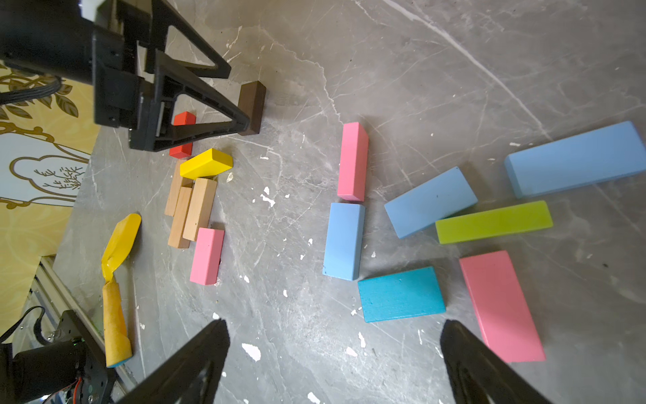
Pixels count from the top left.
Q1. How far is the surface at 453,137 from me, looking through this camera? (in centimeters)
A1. The camera is 18.6 cm from the surface at 453,137.

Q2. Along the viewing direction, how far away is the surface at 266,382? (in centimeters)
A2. About 22.0 cm from the camera.

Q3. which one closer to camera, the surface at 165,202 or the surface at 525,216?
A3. The surface at 525,216 is closer.

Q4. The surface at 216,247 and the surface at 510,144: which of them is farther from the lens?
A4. The surface at 216,247 is further away.

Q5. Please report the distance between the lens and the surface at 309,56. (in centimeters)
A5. That's 27.0 cm.

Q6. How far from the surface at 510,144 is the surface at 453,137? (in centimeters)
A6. They're about 3.8 cm apart.

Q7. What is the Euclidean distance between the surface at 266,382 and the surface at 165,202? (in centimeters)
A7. Roughly 27.9 cm in a straight line.

